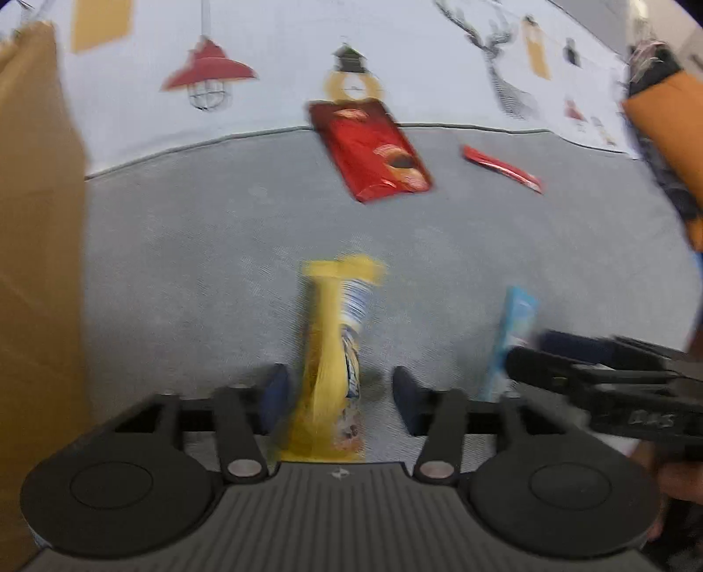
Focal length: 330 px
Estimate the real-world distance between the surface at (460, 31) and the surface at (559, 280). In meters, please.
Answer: Roughly 0.336 meters in a straight line.
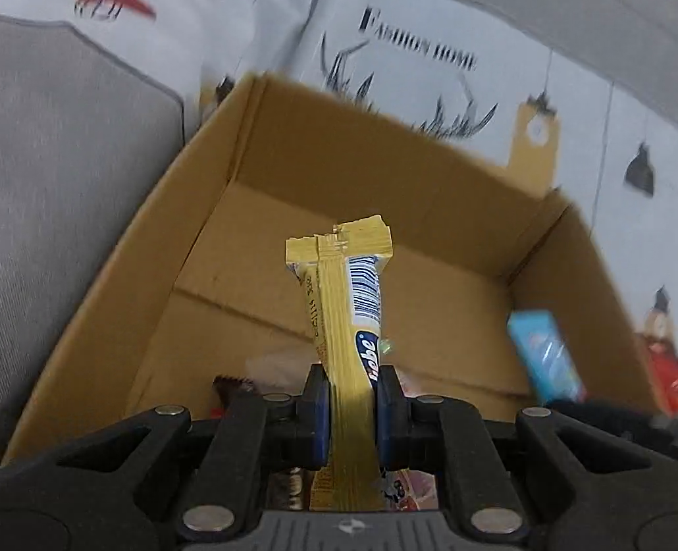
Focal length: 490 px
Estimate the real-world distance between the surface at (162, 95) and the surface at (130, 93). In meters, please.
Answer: Roughly 0.027 meters in a straight line.
